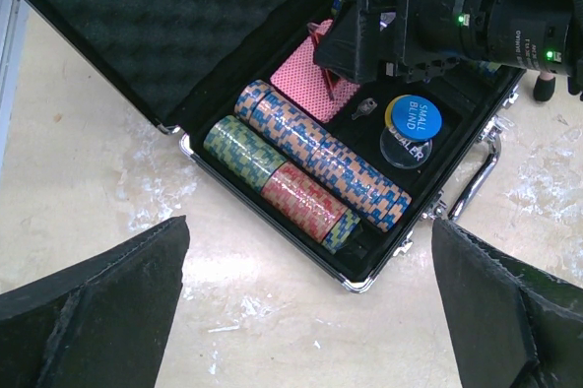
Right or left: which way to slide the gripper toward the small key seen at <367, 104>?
The answer is right.
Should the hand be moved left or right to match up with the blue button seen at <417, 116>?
Looks like right.
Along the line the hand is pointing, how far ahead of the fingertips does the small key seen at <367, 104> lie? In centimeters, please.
About 24.0 cm, forward only.
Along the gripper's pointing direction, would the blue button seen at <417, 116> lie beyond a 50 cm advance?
no
